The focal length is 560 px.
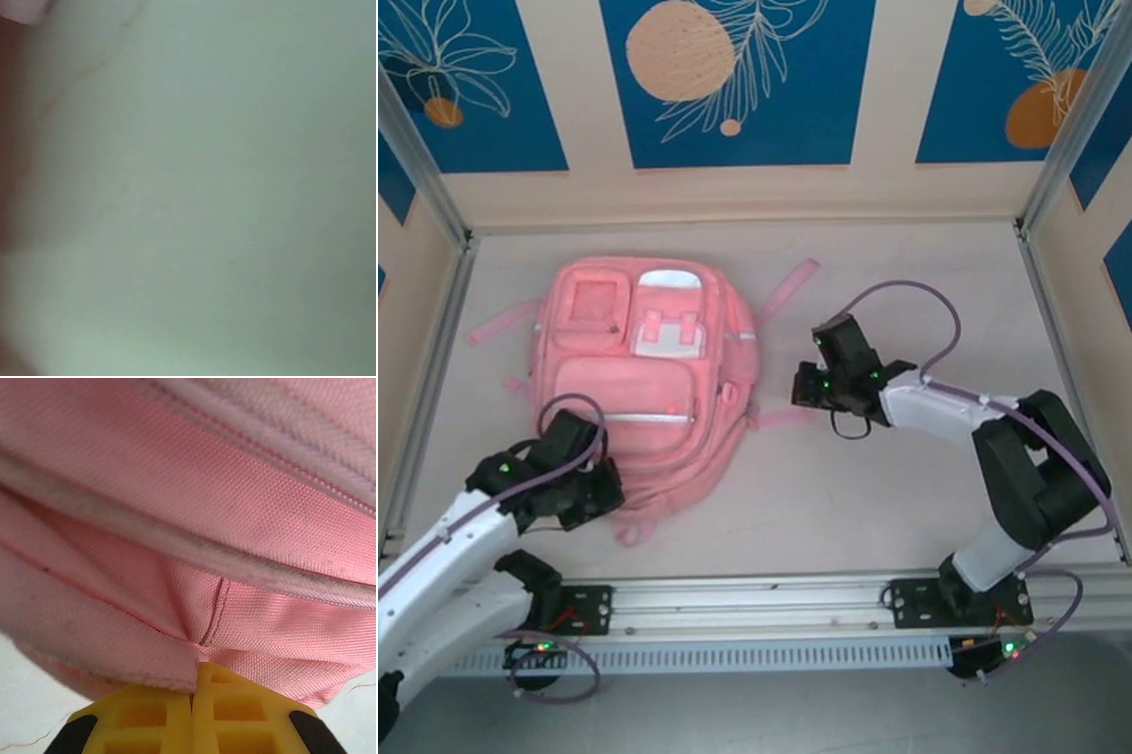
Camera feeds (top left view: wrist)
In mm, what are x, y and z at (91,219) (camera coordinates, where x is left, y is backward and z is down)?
(28, -163, 9)

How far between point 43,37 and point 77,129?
0.034 metres

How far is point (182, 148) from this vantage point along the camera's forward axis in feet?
0.507

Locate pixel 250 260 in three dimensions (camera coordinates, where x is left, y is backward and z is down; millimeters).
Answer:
(-16, -143, 19)

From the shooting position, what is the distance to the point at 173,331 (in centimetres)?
14.8

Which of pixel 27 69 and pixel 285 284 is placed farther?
pixel 27 69

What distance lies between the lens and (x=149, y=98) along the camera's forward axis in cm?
16.1

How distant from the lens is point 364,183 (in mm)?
134

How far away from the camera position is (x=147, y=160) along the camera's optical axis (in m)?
0.158

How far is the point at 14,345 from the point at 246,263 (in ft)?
0.260

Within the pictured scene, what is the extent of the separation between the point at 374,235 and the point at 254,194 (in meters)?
0.031

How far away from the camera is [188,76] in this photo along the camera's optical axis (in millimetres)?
157

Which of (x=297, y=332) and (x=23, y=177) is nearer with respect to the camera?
(x=297, y=332)

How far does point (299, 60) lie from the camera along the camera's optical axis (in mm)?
145

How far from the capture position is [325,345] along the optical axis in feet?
0.434

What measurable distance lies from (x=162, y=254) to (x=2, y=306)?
0.059 metres

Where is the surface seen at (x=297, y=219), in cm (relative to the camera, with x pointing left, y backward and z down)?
(-2.7, -13.9, 0.8)

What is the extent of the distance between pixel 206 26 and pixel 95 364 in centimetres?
9.9

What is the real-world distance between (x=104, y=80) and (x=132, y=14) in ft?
0.066

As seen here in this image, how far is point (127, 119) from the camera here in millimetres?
163

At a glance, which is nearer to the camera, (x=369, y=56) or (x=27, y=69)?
(x=369, y=56)
